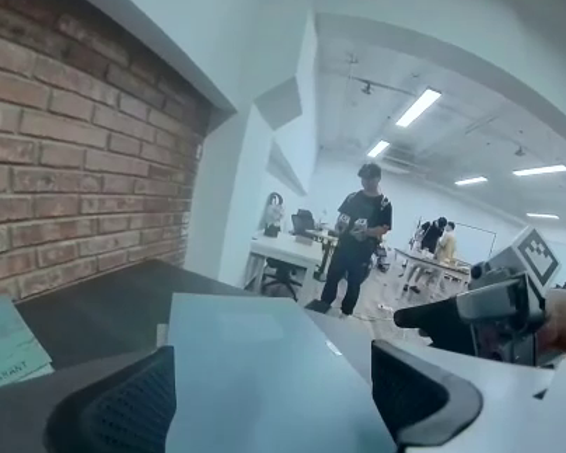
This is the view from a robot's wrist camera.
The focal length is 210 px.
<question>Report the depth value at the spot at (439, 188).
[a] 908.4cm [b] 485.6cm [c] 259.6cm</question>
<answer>b</answer>
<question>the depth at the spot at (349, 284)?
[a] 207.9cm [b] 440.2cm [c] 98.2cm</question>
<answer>a</answer>
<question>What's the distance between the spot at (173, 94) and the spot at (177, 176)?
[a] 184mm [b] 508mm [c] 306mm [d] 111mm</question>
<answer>c</answer>
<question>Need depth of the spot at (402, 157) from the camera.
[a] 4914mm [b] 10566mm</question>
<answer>a</answer>
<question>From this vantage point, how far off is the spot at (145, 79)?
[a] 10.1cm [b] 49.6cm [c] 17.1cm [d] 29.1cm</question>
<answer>b</answer>
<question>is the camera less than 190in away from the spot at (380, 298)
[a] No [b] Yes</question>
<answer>b</answer>
